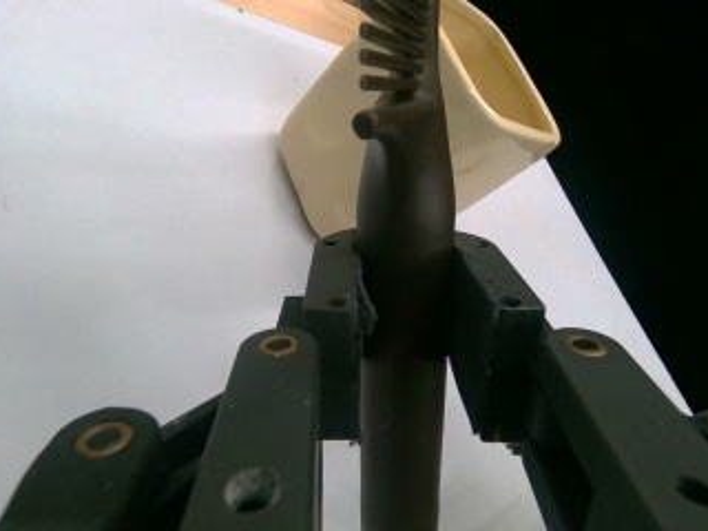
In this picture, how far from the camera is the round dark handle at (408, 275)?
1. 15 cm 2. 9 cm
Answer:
2
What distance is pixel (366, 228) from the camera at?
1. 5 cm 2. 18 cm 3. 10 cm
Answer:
3
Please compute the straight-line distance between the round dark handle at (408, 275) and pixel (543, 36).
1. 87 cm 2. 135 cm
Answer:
2
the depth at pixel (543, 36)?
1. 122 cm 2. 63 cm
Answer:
1
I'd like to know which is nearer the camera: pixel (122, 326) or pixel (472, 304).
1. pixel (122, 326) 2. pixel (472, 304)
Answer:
2
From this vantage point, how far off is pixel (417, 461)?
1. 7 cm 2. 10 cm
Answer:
2
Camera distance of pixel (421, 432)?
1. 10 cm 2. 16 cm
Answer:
1
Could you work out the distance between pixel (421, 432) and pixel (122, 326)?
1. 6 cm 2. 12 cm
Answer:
2
